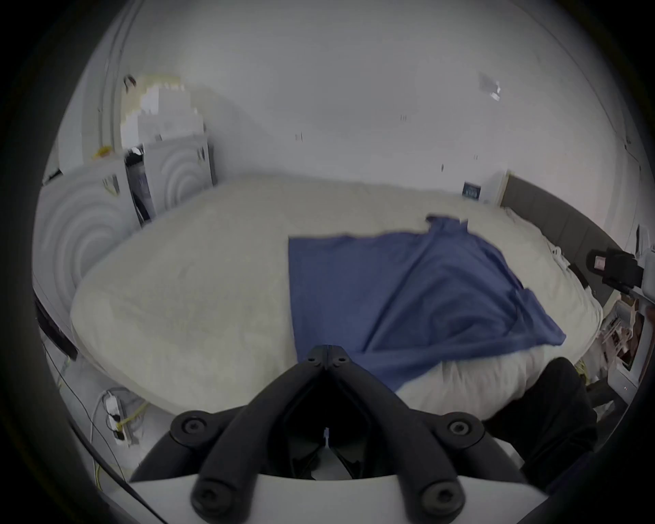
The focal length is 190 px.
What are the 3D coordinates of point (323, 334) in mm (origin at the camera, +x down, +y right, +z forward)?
(102, -6, 263)

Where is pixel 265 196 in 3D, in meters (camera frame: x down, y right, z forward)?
(-0.267, -0.250, 0.724)

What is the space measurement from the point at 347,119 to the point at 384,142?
0.277 m

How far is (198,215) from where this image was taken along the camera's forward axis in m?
0.566

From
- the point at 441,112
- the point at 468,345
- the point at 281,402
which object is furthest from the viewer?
the point at 441,112

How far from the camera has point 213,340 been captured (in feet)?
0.776

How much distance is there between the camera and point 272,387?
6.7 cm

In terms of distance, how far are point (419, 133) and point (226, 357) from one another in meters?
1.436

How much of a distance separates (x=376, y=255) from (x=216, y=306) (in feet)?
1.115

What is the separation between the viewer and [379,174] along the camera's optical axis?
117.1 cm

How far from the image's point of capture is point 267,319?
10.94 inches

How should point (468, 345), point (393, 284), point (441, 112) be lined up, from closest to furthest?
point (468, 345), point (393, 284), point (441, 112)

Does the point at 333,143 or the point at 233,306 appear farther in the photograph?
the point at 333,143

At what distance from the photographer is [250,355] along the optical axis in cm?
22.8

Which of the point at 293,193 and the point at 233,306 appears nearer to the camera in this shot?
the point at 233,306

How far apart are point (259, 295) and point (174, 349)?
0.558 ft

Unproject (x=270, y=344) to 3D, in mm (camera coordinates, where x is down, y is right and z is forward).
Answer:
(113, -80, 246)

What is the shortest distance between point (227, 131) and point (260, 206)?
0.913m

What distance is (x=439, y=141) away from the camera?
3.266 ft

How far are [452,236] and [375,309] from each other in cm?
41.8

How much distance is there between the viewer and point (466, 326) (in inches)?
10.21

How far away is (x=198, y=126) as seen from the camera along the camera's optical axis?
85.0cm

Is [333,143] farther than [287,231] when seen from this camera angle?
Yes
